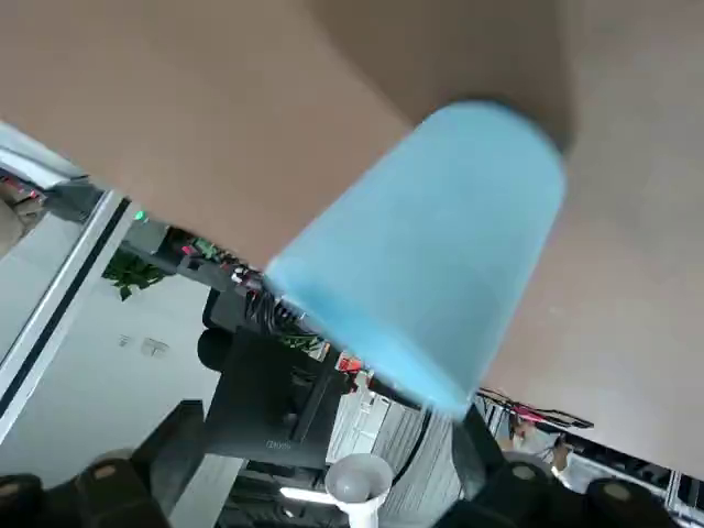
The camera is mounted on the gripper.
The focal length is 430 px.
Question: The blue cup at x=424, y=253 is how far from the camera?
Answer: ~11.3 centimetres.

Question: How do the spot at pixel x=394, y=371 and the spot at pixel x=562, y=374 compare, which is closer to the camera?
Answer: The spot at pixel x=394, y=371.

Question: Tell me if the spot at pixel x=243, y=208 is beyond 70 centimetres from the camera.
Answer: No.

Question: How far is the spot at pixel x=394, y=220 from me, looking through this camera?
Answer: ~11.7 centimetres.

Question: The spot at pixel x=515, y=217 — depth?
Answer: ~12.6 centimetres.

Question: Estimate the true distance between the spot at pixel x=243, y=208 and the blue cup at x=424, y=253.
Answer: ~29.9 centimetres.

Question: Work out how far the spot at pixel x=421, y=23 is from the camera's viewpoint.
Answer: ~12.0 centimetres.

